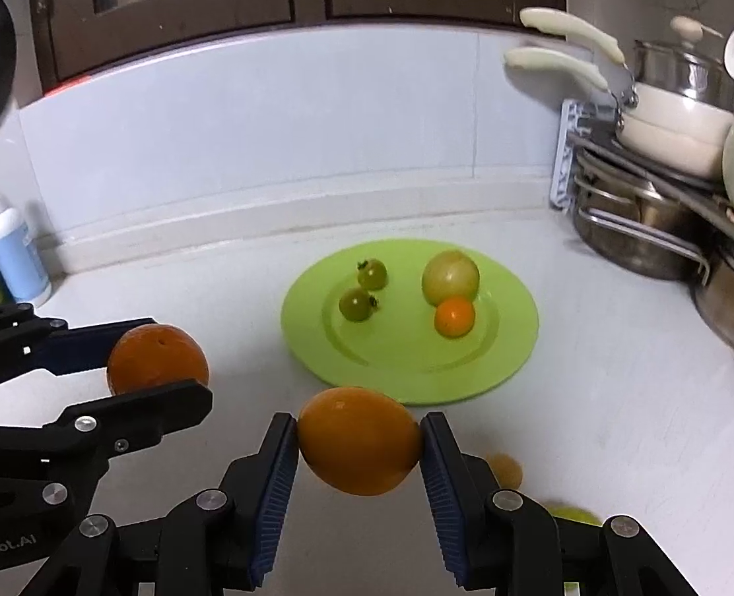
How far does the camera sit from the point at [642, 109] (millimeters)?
342 mm
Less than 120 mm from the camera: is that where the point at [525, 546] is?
Yes
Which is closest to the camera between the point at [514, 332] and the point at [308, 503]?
The point at [308, 503]
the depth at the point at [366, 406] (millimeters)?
106 mm
